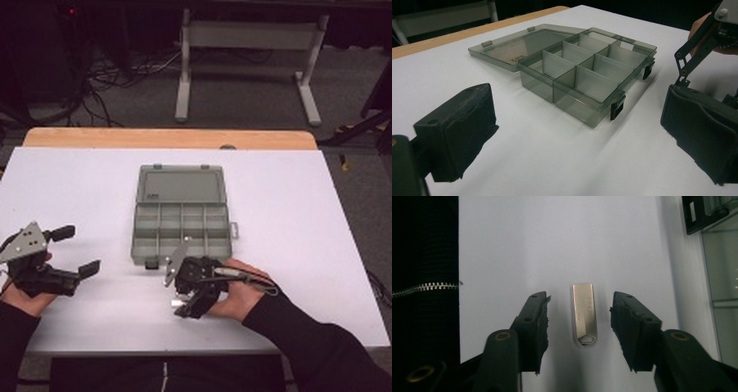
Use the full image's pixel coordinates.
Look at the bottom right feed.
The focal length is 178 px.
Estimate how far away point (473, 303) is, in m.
0.117
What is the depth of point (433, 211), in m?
0.133
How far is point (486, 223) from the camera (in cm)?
12.1
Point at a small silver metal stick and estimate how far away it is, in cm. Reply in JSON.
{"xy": [584, 314], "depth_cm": 11.1}
